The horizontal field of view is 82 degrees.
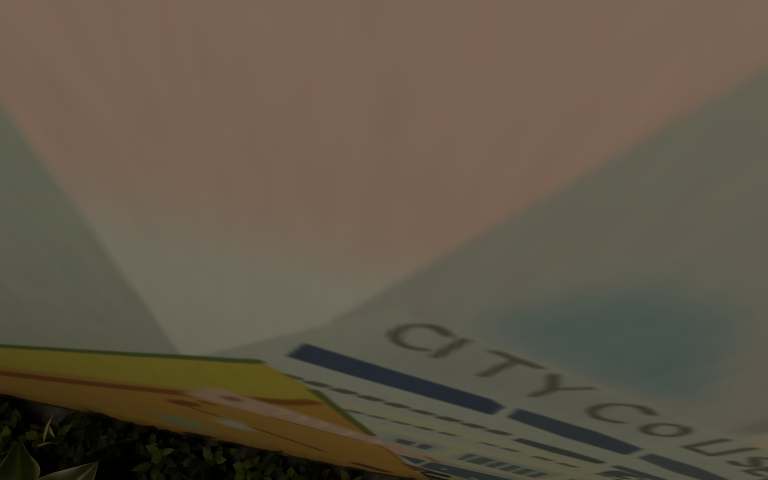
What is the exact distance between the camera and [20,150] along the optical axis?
0.178 m

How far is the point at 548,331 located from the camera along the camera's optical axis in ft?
0.771

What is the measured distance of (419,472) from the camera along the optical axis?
29.38 inches

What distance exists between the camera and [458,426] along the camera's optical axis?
0.438 meters

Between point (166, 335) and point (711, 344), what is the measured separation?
35.9cm

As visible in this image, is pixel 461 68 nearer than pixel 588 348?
Yes

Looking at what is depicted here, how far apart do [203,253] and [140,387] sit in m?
0.406

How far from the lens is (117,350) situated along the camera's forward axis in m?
0.409

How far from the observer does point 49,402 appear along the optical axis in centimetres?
76.8

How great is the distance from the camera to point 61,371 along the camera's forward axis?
0.530 meters

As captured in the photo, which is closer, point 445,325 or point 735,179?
point 735,179

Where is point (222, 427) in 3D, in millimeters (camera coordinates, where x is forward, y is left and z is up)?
(687, 252, -293)

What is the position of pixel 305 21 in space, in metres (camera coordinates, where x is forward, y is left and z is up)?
(0.113, 0.020, 0.056)

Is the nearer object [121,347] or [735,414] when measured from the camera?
[735,414]

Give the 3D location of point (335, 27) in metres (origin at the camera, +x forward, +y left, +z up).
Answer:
(0.113, 0.012, 0.054)

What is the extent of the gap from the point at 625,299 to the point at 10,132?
10.32 inches

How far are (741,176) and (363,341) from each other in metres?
0.217

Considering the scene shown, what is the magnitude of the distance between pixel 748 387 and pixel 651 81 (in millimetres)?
236

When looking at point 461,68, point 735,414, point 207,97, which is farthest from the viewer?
point 735,414

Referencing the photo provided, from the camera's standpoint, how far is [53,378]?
1.888 ft

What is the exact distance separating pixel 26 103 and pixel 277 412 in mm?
448

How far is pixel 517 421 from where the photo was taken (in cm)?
38.9

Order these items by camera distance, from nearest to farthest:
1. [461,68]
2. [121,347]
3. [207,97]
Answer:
[461,68] < [207,97] < [121,347]
